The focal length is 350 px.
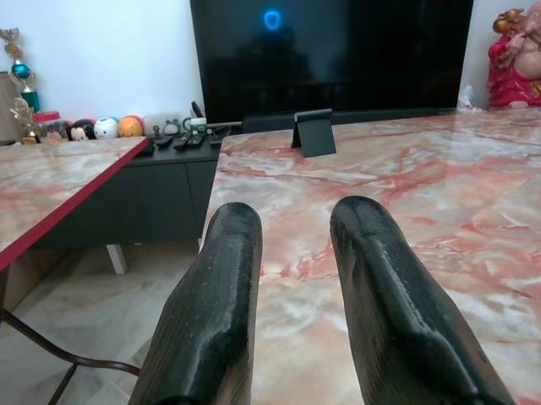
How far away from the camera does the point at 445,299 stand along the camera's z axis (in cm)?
6.7

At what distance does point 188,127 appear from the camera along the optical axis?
152.8cm

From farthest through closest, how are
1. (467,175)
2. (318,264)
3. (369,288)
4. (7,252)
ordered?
1. (467,175)
2. (7,252)
3. (318,264)
4. (369,288)

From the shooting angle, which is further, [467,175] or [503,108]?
[503,108]

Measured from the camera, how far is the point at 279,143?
0.741 m

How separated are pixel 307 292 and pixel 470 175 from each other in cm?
35.0

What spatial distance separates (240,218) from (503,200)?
17.36 inches

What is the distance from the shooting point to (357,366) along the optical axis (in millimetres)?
77

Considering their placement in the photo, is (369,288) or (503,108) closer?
(369,288)

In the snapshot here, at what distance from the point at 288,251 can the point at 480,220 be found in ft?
0.716

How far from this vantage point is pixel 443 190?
0.459 metres

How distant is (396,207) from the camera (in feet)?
1.391

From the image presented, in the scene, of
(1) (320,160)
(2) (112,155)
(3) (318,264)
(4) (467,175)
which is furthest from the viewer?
(2) (112,155)

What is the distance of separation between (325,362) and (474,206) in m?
0.295

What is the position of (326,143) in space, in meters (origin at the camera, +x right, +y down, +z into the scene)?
(0.100, -0.113, 0.644)

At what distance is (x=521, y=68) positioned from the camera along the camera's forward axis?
1.316m

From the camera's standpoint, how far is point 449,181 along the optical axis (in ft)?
1.578

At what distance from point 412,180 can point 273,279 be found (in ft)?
0.953

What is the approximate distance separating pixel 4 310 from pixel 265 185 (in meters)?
0.810

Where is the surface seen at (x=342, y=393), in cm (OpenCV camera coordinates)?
(4.2, 11.6, 20.7)

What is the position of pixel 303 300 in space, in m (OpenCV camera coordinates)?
(0.025, 0.081, 0.285)

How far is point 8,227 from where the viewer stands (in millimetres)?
443
